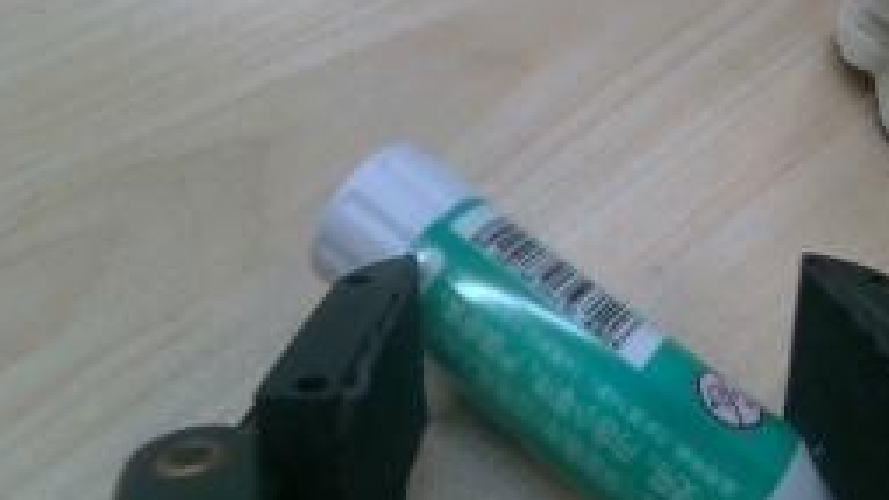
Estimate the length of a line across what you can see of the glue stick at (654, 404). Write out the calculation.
Real size ≈ 2.4 cm
Opposite edges: (584, 488), (695, 357)
Apparent size = √((695 - 584)² + (488 - 357)²) = 172 px
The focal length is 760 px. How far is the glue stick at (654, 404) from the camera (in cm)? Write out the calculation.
Distance from the camera = focal length × real size / apparent size = 760 × 2.4 / 172 = 10.6 cm
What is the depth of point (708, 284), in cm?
14.0
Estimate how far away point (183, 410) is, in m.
0.123
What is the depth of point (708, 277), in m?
0.140
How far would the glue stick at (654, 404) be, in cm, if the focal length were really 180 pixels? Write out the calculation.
Distance from the camera = focal length × real size / apparent size = 180 × 2.4 / 172 = 2.5 cm
